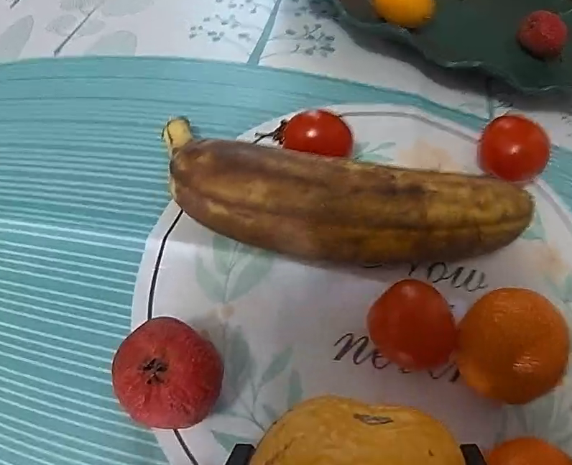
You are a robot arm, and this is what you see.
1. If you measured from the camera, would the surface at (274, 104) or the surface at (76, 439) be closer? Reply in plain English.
Looking at the surface at (274, 104) and the surface at (76, 439), the camera sits closer to the surface at (76, 439).
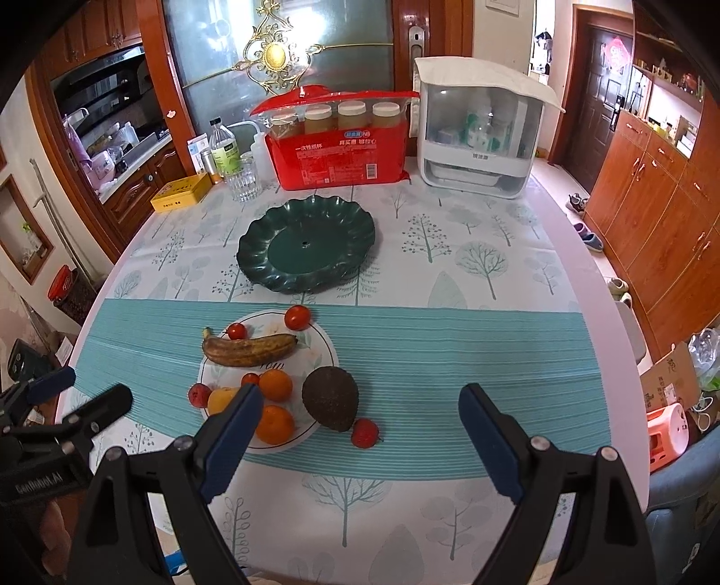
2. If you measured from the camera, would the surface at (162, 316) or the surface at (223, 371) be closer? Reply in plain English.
Looking at the surface at (162, 316) and the surface at (223, 371), the camera sits closer to the surface at (223, 371).
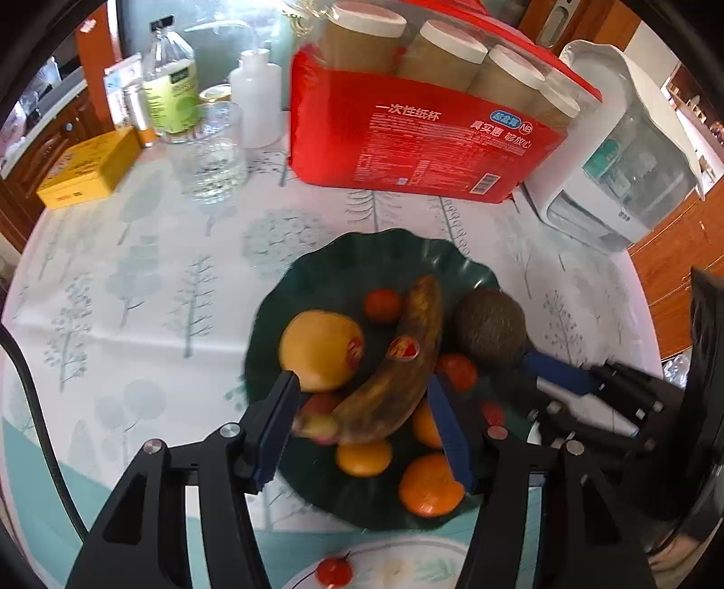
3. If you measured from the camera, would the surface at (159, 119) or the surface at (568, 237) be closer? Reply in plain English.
Looking at the surface at (159, 119) and the surface at (568, 237), the camera sits closer to the surface at (159, 119).
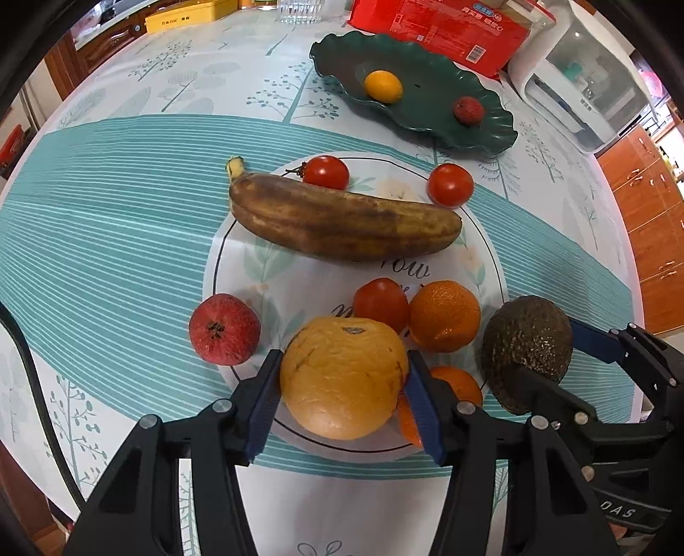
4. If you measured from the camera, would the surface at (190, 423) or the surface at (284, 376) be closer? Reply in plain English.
Looking at the surface at (190, 423) and the surface at (284, 376), the camera sits closer to the surface at (190, 423).
